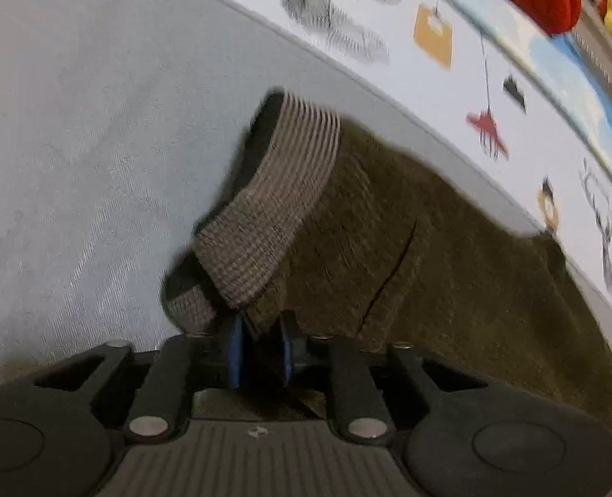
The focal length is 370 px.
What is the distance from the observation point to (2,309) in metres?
0.15

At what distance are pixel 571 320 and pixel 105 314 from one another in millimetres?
422

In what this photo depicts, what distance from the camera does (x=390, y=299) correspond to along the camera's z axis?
218 mm

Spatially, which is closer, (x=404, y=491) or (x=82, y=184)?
(x=404, y=491)

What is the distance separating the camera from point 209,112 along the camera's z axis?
0.24 metres

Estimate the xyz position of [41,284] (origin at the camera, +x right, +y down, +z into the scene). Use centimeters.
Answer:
(-14.5, 2.2, 16.9)

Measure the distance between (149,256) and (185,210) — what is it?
36 millimetres

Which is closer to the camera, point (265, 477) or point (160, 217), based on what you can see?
point (265, 477)

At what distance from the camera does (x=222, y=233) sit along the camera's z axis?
0.528 feet

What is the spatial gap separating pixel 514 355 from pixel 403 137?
219 mm

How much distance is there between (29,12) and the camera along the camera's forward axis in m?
0.19

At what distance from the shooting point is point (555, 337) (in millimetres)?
313

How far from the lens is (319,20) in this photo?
1.042ft

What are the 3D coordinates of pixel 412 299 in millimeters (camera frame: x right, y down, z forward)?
(70, 33, 236)

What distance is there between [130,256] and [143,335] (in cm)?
4.6

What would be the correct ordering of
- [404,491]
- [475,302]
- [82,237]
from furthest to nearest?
[475,302] > [82,237] > [404,491]

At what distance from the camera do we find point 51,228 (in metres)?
0.18

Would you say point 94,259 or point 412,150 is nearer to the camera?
point 94,259

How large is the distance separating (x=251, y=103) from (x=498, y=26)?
0.57 meters

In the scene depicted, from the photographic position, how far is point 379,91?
32.3cm

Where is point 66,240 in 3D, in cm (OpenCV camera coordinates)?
(-13.5, -0.3, 18.0)

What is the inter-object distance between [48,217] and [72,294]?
0.05 meters

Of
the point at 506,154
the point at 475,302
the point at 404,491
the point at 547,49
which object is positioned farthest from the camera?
the point at 547,49
